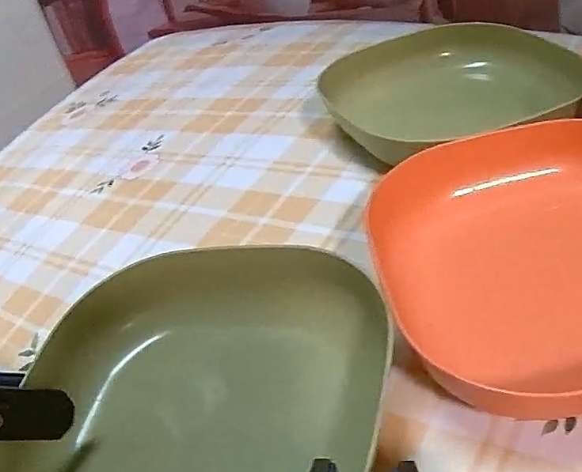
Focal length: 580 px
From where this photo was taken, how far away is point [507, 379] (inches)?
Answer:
7.4
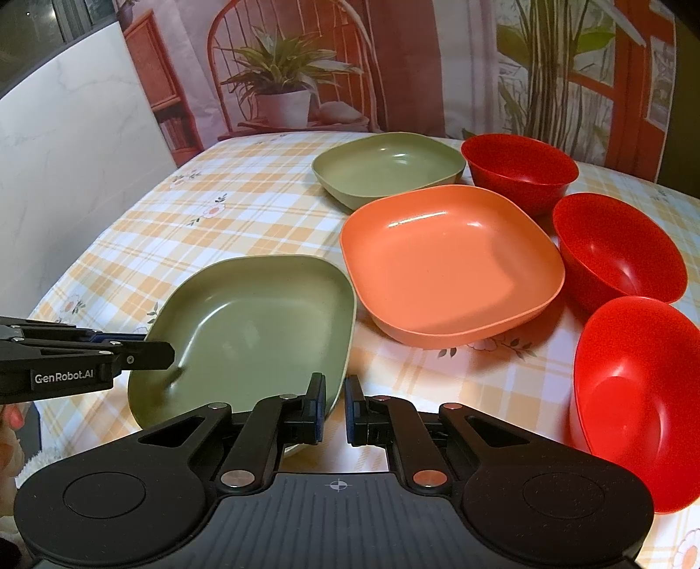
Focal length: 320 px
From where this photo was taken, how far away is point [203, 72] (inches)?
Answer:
23.1
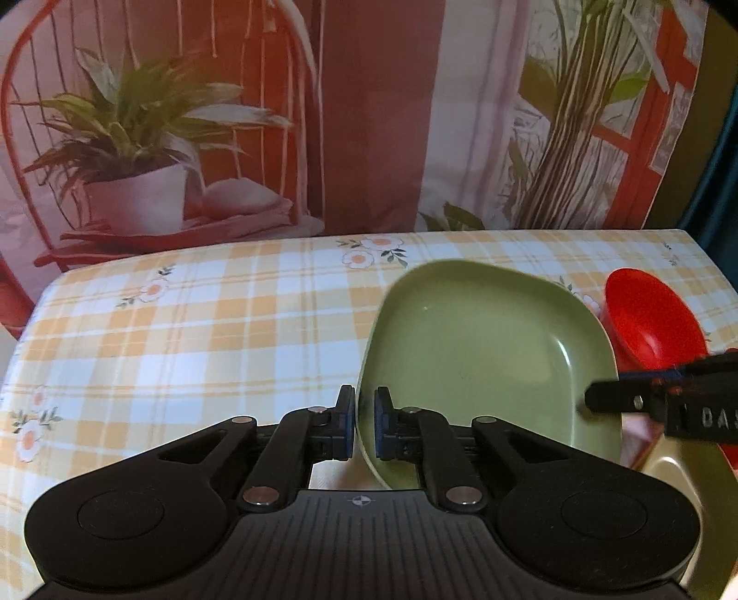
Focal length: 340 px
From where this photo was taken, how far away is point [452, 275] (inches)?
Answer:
8.1
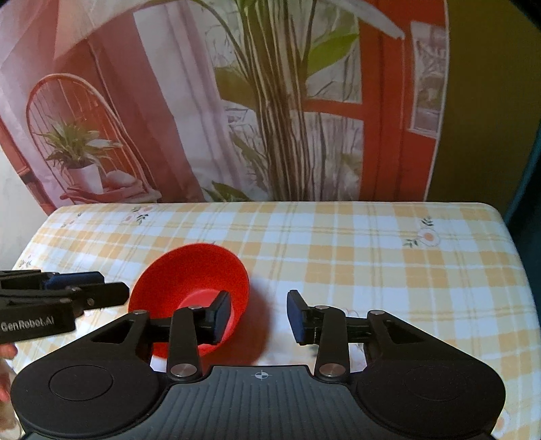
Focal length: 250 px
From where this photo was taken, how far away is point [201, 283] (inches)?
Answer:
9.8
